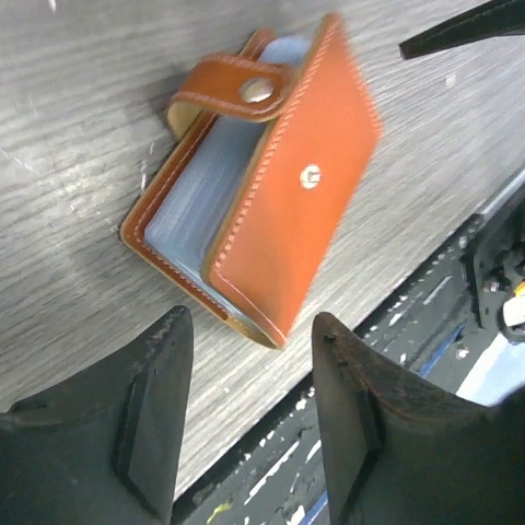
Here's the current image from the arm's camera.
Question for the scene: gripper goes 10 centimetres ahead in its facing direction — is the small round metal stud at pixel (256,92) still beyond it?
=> no
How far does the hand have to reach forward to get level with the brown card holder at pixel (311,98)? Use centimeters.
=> about 5.7 centimetres
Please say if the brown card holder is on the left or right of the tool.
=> right
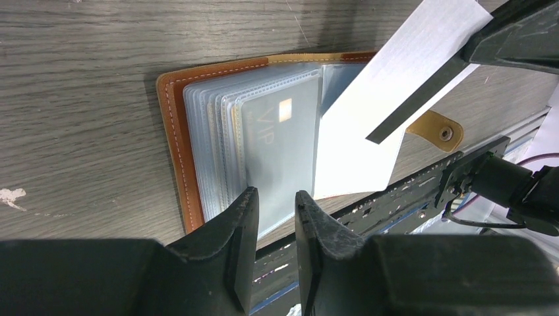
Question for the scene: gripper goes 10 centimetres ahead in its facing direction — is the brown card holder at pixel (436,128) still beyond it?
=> no
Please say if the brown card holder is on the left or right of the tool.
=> right
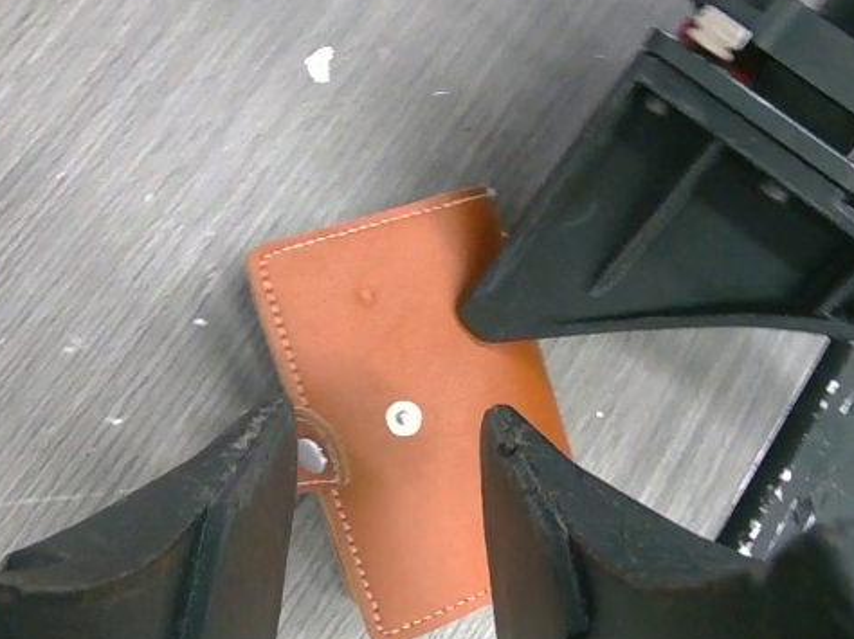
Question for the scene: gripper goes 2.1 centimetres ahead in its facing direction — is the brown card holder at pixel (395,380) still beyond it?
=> yes
